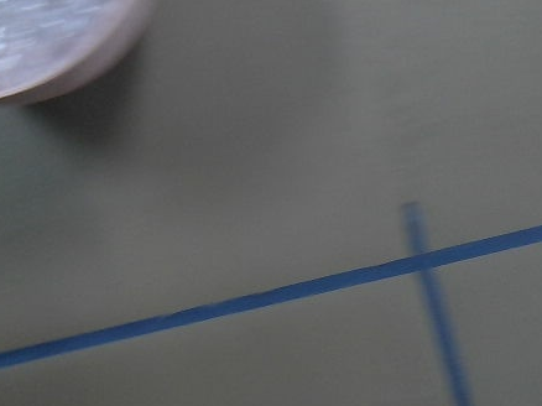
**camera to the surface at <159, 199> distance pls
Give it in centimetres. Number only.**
35

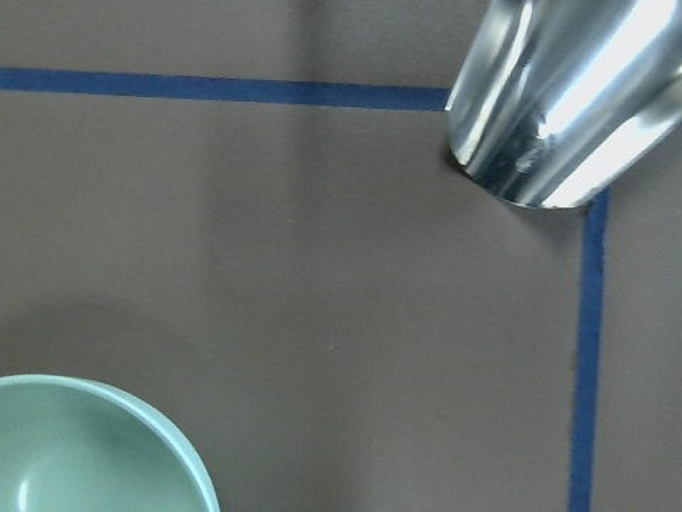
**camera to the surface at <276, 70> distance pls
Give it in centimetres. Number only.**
30

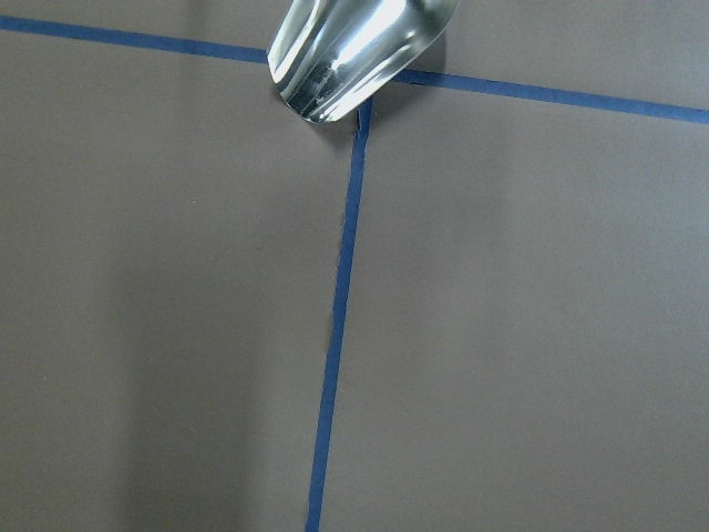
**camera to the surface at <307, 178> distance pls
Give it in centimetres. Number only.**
37

